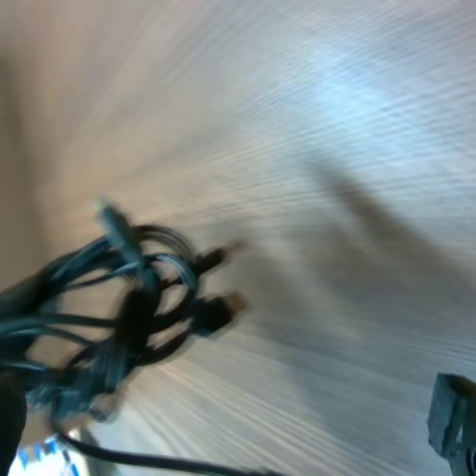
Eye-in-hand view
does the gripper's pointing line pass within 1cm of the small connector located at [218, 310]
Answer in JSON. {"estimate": false}
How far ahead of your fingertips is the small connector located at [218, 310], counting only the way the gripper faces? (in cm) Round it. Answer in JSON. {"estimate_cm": 7}
